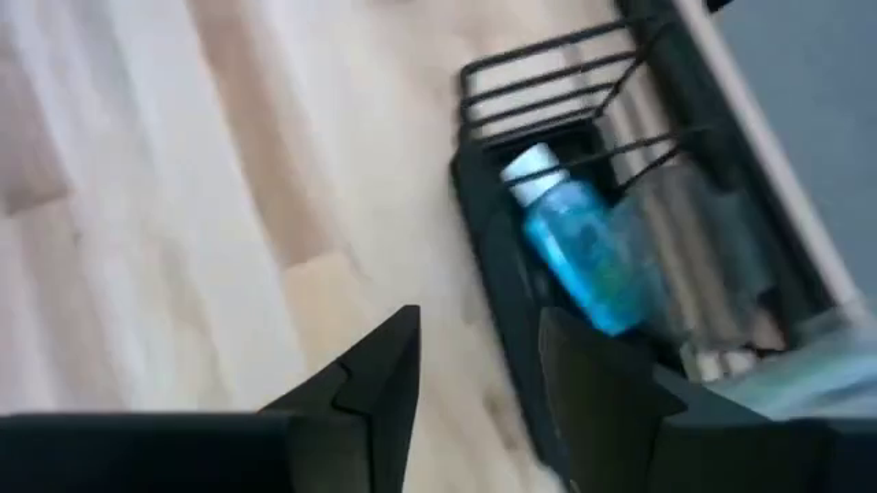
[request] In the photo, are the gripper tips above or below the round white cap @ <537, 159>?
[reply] below
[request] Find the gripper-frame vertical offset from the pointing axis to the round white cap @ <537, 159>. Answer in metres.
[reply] 0.025 up
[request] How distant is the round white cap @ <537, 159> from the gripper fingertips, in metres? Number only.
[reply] 0.104
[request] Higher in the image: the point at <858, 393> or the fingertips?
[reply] the fingertips
